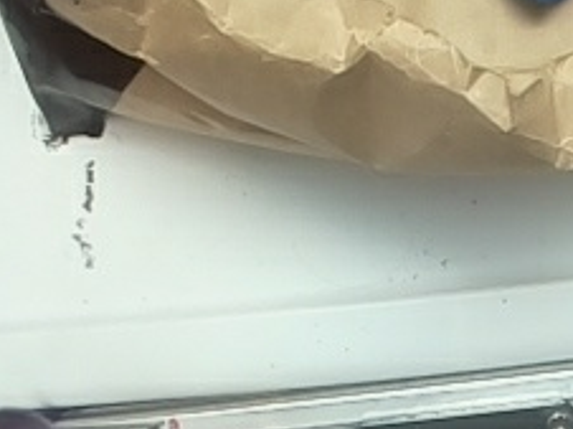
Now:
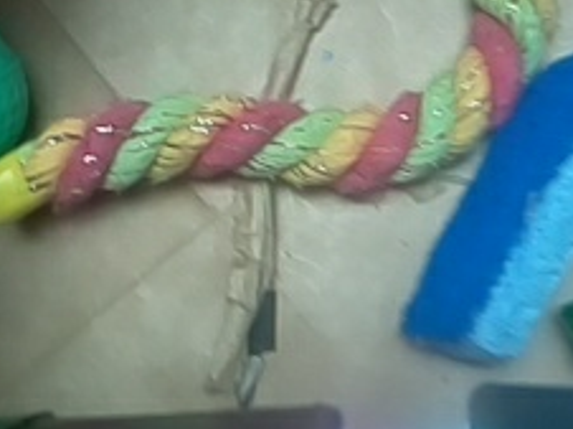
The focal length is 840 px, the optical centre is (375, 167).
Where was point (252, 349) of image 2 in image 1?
out of view
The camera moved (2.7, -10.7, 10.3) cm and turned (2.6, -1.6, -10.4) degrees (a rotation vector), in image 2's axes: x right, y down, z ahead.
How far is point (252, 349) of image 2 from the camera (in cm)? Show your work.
Same point in image 1: out of view, so can't triangulate
Depth ≈ 18.8 cm
